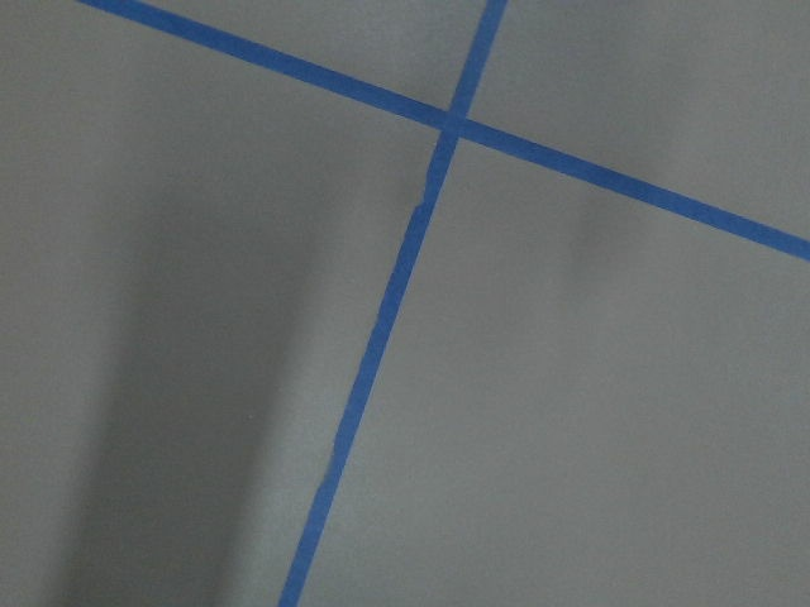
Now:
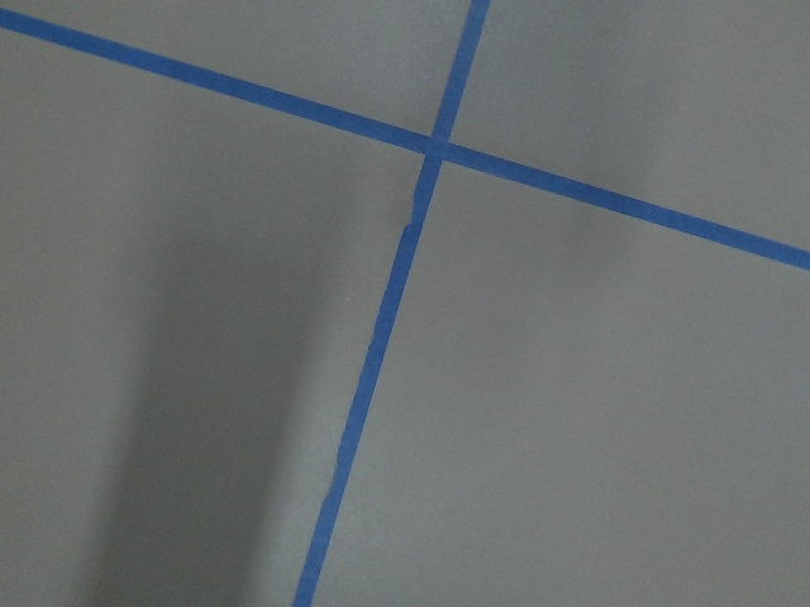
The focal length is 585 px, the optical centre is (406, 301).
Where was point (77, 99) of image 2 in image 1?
[65, 49]
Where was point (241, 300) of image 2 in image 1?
[238, 276]
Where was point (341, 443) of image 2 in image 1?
[338, 429]
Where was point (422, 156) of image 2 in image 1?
[438, 131]
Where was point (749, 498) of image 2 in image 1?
[750, 498]
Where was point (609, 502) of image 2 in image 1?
[610, 498]
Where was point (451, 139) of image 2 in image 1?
[469, 115]
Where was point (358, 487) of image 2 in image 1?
[355, 475]
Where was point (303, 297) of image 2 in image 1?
[304, 276]
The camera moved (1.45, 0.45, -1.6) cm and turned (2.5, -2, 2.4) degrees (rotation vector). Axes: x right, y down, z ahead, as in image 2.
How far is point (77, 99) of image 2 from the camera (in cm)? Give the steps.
Match in image 1: (65, 49)
Lens distortion: small
Corrected for the turn = (65, 49) rotated by (-2.5, 2, -2.4) degrees = (88, 97)
Shift in x = 88 - 77 = 11 px
Pixels from centre = 88 - 406 = -318 px
Depth = (focal length * move right - pixels from centre * move ahead) / shift = (585 * 1.45 - (-318) * (-1.6)) / 11 = (848.25 - 508.8) / 11 = 339.45 / 11 = 30.9 cm
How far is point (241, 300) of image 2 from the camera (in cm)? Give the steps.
Match in image 1: (238, 276)
Lens distortion: small
Corrected for the turn = (238, 276) rotated by (-2.5, 2, -2.4) degrees = (260, 308)
Shift in x = 260 - 241 = 19 px
Pixels from centre = 260 - 406 = -146 px
Depth = (focal length * move right - pixels from centre * move ahead) / shift = (585 * 1.45 - (-146) * (-1.6)) / 19 = (848.25 - 233.6) / 19 = 614.65 / 19 = 32.4 cm
